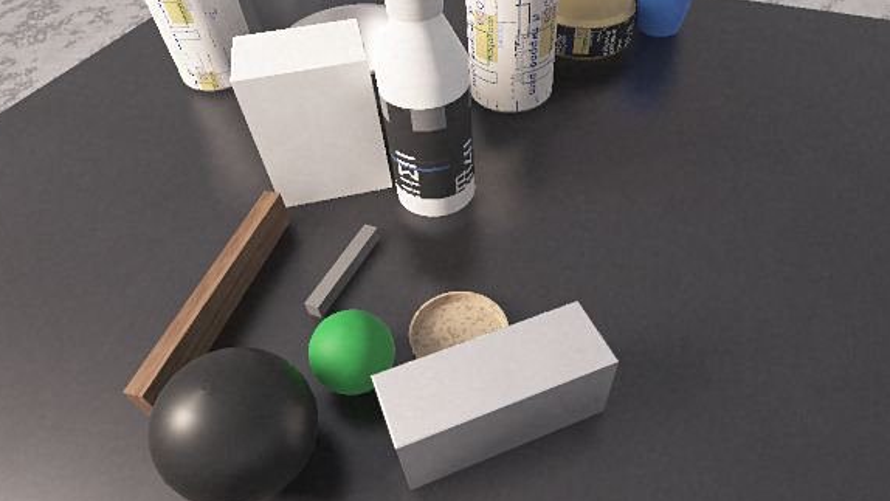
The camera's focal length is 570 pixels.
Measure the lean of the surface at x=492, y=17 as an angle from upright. roughly 0 degrees
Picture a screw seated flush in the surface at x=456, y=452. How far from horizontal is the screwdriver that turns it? roughly 0 degrees
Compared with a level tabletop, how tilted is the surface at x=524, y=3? roughly 90 degrees
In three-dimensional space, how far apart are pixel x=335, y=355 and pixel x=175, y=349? roughly 3.6 inches
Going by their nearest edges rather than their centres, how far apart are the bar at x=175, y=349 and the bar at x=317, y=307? roughly 1.8 inches
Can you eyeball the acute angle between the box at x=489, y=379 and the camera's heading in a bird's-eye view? roughly 75 degrees
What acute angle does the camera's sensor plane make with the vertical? roughly 47 degrees
